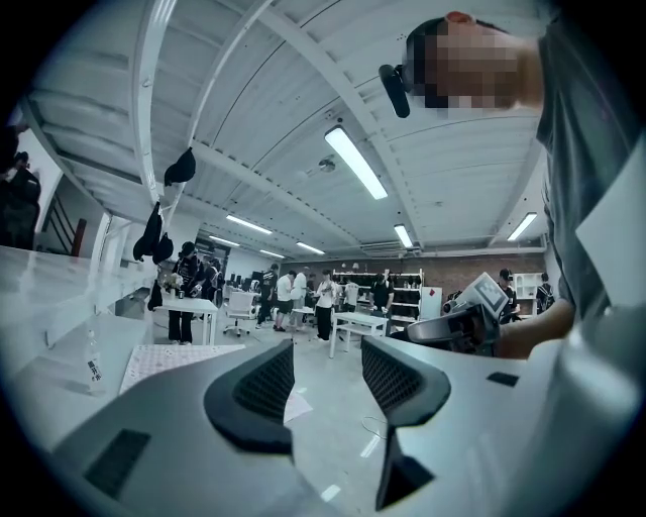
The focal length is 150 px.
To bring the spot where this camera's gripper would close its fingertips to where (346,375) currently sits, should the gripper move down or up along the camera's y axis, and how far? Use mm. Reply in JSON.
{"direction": "down", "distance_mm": 1511}

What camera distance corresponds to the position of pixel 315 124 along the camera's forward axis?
1.401 meters

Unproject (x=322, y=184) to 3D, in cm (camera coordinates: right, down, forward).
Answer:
(-2.7, -129.3, 243.3)

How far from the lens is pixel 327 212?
3.296 metres

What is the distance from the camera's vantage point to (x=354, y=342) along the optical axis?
10.439 ft

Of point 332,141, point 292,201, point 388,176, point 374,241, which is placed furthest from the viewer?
point 374,241

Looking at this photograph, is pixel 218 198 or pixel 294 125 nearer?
pixel 294 125

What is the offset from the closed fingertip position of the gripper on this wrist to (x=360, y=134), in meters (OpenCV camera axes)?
(0.418, -1.510, 1.340)

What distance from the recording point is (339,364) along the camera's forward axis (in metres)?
2.099

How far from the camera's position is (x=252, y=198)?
9.827 ft

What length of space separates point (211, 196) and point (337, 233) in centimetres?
323.9

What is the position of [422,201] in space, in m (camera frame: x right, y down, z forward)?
(1.727, -1.034, 2.315)

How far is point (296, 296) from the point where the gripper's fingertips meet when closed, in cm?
342.4

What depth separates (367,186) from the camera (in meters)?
1.811

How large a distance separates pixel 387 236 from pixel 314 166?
277.1 cm

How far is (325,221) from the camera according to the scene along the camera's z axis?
3517mm

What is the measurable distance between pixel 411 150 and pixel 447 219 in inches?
75.35

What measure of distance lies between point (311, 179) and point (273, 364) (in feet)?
8.754

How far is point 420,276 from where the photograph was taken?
3.536 meters

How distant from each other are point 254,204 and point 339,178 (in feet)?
6.897

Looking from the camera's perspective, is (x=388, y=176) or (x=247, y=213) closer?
(x=388, y=176)

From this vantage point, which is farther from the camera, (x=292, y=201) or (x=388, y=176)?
(x=292, y=201)

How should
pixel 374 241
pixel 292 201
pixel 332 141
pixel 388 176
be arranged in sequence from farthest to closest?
pixel 374 241, pixel 292 201, pixel 388 176, pixel 332 141

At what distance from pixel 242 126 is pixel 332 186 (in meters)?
1.608

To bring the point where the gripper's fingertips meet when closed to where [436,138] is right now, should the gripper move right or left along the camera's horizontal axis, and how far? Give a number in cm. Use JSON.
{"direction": "right", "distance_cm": 127.7}

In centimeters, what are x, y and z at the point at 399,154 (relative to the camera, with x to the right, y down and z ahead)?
(95.5, -134.1, 160.0)

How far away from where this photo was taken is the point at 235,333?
2.601m
